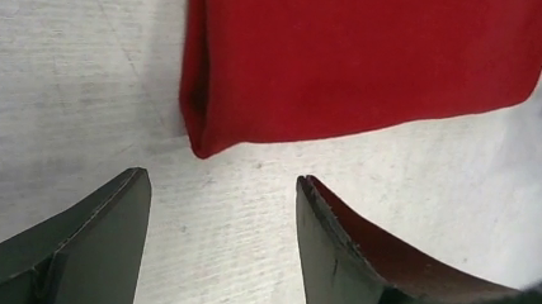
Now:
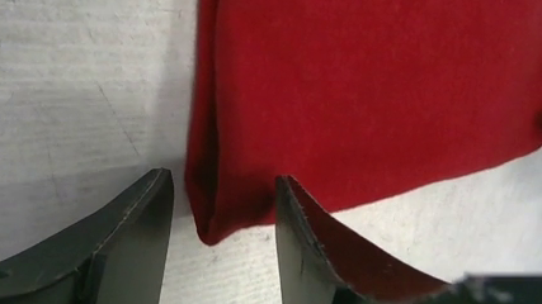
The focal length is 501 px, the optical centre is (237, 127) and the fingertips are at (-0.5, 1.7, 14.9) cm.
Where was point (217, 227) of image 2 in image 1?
[210, 141]
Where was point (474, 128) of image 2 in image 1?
[458, 71]
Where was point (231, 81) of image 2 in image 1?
[221, 5]
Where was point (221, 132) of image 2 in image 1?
[212, 53]
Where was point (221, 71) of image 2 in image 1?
out of view
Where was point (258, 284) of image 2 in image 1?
[251, 210]
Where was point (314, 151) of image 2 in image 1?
[301, 78]
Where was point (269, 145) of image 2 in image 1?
[257, 69]
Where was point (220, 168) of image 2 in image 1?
[211, 88]
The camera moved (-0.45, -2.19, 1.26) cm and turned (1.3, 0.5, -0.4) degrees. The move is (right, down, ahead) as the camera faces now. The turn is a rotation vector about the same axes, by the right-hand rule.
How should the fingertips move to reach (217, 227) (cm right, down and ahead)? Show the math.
In image 1: (210, 141)
Lens distortion: small
Without the rotation = (210, 141) rotated by (-1.3, -0.5, 0.4) degrees = (205, 152)
Shift in y = 152 − 227 = -75 px
Pixels from centre = 152 − 127 = 25 px
Depth = (focal length × move down − pixels from centre × move ahead) / shift = (501 × (-2.19) − 25 × 1.26) / (-75) = (-1097.19 − 31.5) / (-75) = -1128.69 / (-75) = 15.0 cm
Right of the camera = (x − centre x) × depth / focal length = (217 − 237) × 15.0 / 501 = -0.6 cm
Down from the camera = (y − centre y) × depth / focal length = (227 − 127) × 15.0 / 501 = 3.0 cm
Offset = (right, down, depth) − fingertips = (-0.6, 3.0, 15.0) − (-0.5, 1.7, 14.9) = (-0.1, 1.3, 0.1) cm
Is that point where the fingertips would close? yes
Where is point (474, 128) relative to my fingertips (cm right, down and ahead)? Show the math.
In image 1: (458, 71)
Lens distortion: small
Without the rotation = (458, 71) rotated by (-1.3, -0.5, 0.4) degrees = (453, 84)
Shift in y = 84 − 128 = -44 px
Pixels from centre = 84 − 127 = -43 px
Depth = (focal length × move down − pixels from centre × move ahead) / shift = (501 × (-2.19) − (-43) × 1.26) / (-44) = (-1097.19 − (-54.18)) / (-44) = -1043.01 / (-44) = 23.7 cm
Right of the camera = (x − centre x) × depth / focal length = (474 − 237) × 23.7 / 501 = 11.2 cm
Down from the camera = (y − centre y) × depth / focal length = (128 − 127) × 23.7 / 501 = 0.0 cm
Offset = (right, down, depth) − fingertips = (11.2, 0.0, 23.7) − (-0.5, 1.7, 14.9) = (11.7, -1.7, 8.8) cm
Is that point where the fingertips would close? no
